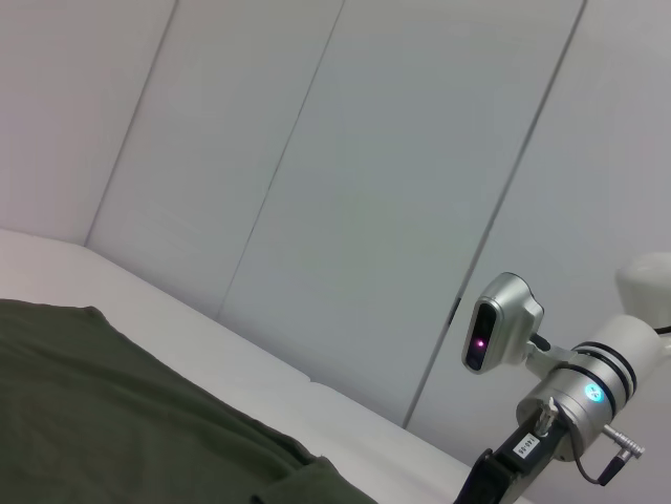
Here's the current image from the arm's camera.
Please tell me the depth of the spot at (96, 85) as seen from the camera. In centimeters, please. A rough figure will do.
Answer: 112
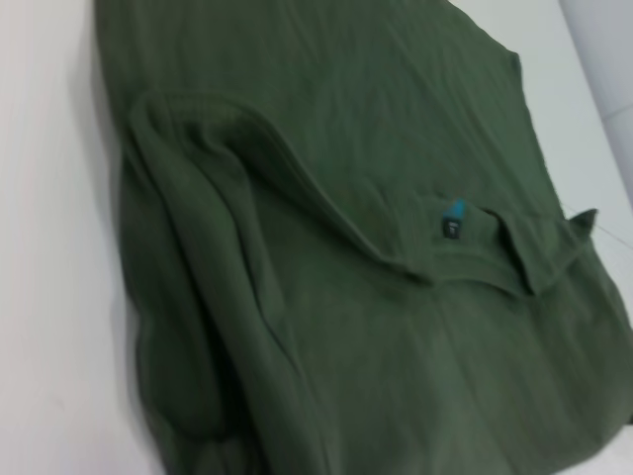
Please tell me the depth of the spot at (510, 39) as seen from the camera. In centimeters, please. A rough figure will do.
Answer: 71
